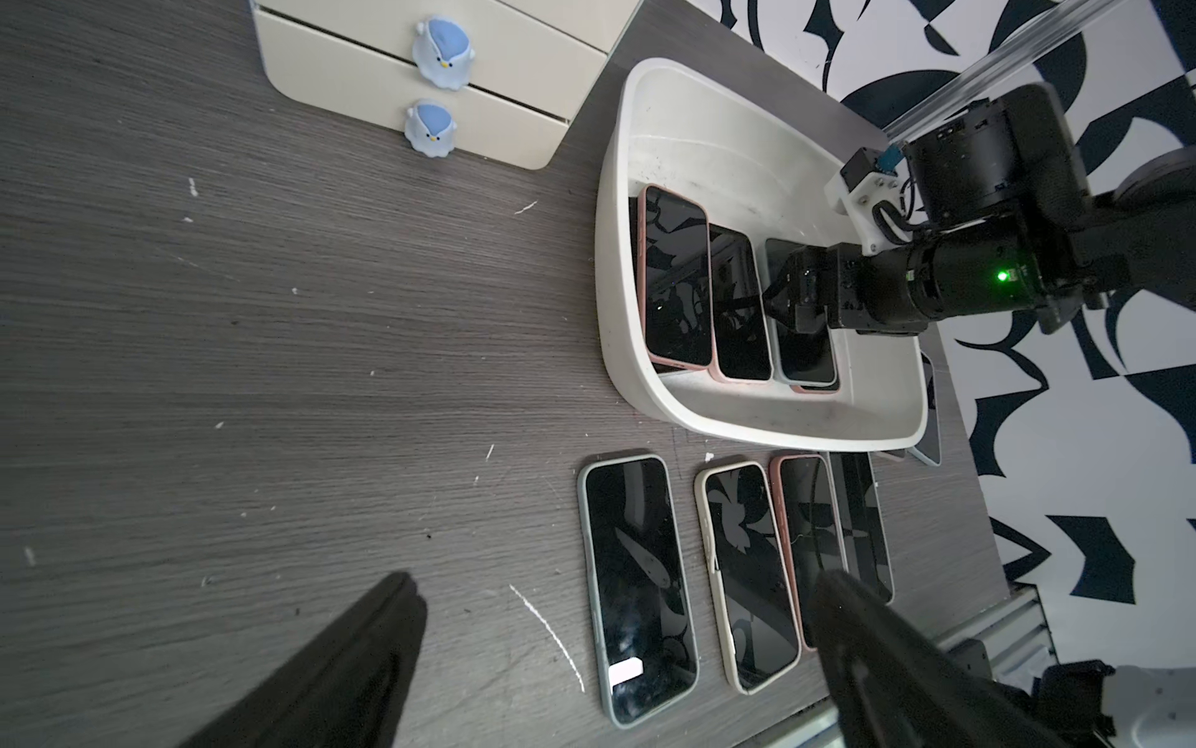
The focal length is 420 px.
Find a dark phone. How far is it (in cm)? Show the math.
Pixel: (741, 338)
Edges: (738, 231), (742, 379)
Apparent size = √((742 - 738)² + (379 - 231)²) = 148 px
Real size ≈ 14.4 cm
Distance = focal length × real size / apparent size = 420 × 14.4 / 148 = 40.9 cm
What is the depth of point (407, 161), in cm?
28.2
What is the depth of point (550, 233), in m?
0.327
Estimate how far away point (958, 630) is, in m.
0.473
